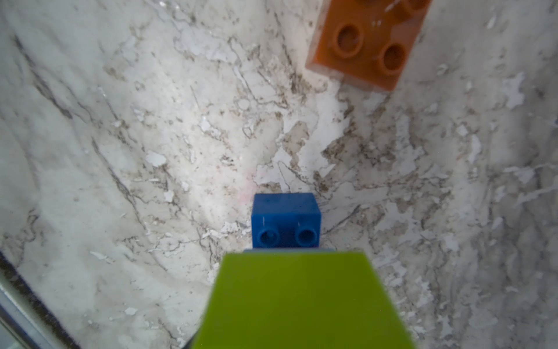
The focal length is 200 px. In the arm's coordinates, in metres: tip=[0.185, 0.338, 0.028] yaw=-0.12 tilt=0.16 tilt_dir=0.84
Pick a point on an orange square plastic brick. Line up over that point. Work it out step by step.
Orange square plastic brick: at (367, 32)
Where the gripper would land: (278, 251)
Offset right in the picture ≈ 0.027 m
Offset up in the picture ≈ 0.099 m
Picture right, in the arm's axes = (cos(yaw), sin(yaw)) = (cos(-0.12), sin(-0.12)) = (0.993, -0.120)
Picture up, in the arm's axes = (-sin(yaw), cos(yaw)) = (0.120, 0.993)
Move = offset right * picture right + offset up * picture up = 0.027 * (0.993, -0.120) + 0.099 * (0.120, 0.993) = (0.039, 0.095) m
Goal = tip + move = (0.185, 0.338) + (0.039, 0.095) = (0.224, 0.433) m
Distance to move = sqrt(0.039^2 + 0.095^2) = 0.103 m
Lined up before moving (within 0.02 m)? 0.103 >= 0.02, so no
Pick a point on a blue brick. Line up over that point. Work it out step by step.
Blue brick: at (285, 215)
Where the gripper would land: (278, 251)
Offset right in the picture ≈ 0.002 m
Offset up in the picture ≈ 0.033 m
Picture right, in the arm's axes = (cos(yaw), sin(yaw)) = (cos(-0.12), sin(-0.12)) = (0.993, -0.120)
Picture up, in the arm's axes = (-sin(yaw), cos(yaw)) = (0.120, 0.993)
Move = offset right * picture right + offset up * picture up = 0.002 * (0.993, -0.120) + 0.033 * (0.120, 0.993) = (0.006, 0.033) m
Goal = tip + move = (0.185, 0.338) + (0.006, 0.033) = (0.191, 0.371) m
Distance to move = sqrt(0.006^2 + 0.033^2) = 0.034 m
Lined up before moving (within 0.02 m)? 0.034 >= 0.02, so no
